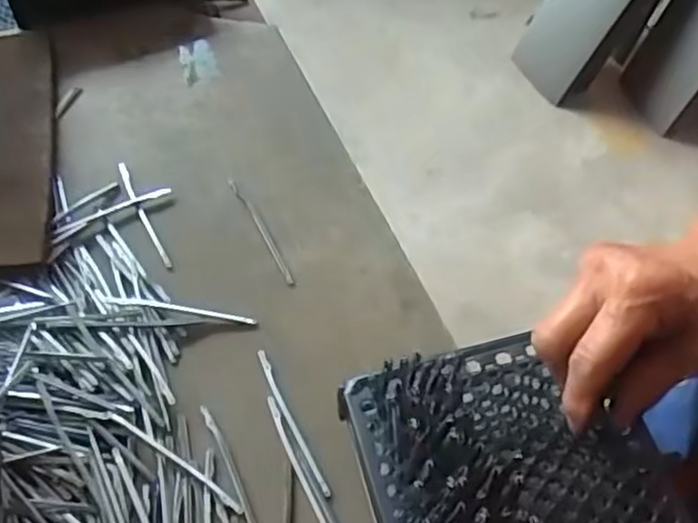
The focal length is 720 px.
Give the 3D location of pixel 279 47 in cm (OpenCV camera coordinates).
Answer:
(-6.0, -18.5, 61.9)

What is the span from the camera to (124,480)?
440 millimetres

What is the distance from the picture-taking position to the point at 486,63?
4.402 ft

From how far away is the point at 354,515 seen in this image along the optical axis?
0.432 meters

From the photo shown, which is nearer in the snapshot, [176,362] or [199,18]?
[176,362]

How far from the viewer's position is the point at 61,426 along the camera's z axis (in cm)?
45.4

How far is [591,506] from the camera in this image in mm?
359

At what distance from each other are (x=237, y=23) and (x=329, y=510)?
435 millimetres

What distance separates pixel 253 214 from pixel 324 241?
5.9 cm

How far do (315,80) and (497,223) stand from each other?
416 millimetres

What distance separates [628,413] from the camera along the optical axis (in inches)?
14.43

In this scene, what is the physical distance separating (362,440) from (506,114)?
1005mm

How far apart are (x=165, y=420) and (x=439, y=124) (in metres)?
0.910

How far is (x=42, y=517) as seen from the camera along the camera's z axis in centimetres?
41.3

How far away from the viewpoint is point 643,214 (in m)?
1.141

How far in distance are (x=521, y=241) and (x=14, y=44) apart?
786mm

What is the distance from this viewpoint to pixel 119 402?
46.2 cm

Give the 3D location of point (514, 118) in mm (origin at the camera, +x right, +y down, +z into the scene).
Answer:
(291, -253, 1279)

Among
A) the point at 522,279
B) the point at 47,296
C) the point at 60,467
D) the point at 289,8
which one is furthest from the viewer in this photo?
the point at 289,8

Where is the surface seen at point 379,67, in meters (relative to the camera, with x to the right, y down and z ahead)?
(0.057, -0.360, 1.332)

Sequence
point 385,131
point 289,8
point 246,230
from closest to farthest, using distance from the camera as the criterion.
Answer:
point 246,230, point 385,131, point 289,8

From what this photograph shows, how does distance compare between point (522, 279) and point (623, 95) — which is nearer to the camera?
point (522, 279)

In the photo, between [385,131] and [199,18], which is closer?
[199,18]
